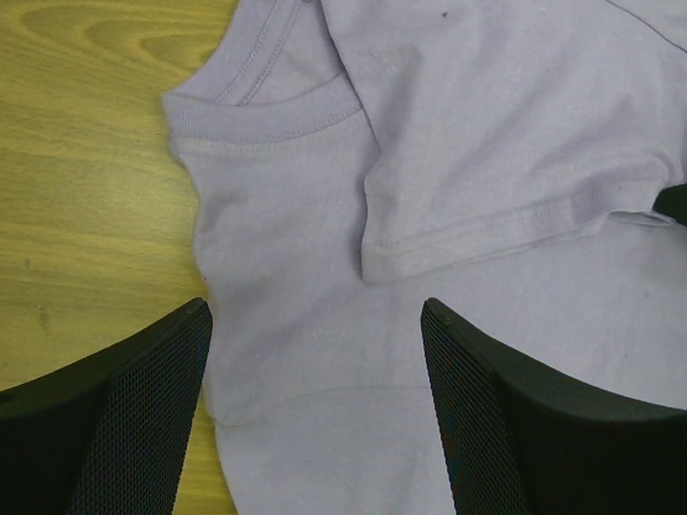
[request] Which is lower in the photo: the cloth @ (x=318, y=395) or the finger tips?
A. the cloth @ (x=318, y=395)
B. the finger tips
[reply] A.
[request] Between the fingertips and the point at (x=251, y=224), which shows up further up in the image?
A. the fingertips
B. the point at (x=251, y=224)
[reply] B.
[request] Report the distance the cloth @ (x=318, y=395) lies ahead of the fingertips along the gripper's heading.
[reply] 0.017 meters.
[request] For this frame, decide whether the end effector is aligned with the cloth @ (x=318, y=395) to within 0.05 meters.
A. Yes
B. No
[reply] B.
